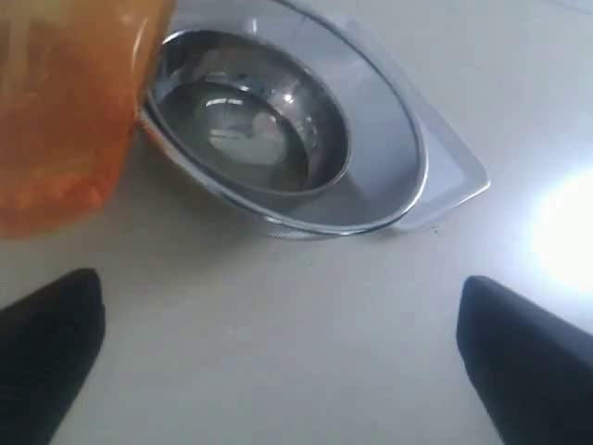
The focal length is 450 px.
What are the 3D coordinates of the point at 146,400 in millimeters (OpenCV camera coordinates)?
(-73, 99, 228)

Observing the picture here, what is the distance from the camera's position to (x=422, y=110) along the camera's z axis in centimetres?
50.5

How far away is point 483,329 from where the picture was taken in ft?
0.328

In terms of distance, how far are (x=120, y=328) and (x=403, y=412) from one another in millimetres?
178

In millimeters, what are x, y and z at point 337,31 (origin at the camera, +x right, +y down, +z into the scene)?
(36, -139, 378)

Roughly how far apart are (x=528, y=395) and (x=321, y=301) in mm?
226

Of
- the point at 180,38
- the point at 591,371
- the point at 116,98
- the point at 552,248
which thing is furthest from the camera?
the point at 552,248

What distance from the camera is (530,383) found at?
0.085 m

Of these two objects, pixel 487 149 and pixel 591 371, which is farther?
pixel 487 149

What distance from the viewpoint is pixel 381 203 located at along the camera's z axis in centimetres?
30.2

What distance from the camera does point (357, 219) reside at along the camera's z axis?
27.3 cm

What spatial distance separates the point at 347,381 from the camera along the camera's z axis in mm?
283

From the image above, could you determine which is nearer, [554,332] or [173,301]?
[554,332]

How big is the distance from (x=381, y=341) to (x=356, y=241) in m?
0.077

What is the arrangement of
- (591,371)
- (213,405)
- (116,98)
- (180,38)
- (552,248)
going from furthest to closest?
(552,248)
(180,38)
(213,405)
(116,98)
(591,371)

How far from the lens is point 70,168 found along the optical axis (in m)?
0.214

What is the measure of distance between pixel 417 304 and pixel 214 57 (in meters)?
0.232

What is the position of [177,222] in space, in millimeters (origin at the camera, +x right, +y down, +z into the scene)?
(-75, 14, 292)

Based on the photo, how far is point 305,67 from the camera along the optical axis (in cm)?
33.4

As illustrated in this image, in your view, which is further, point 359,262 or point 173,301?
point 359,262

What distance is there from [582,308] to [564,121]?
13.27 inches

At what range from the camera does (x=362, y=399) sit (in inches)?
11.05

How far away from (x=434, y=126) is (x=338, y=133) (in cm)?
22.1
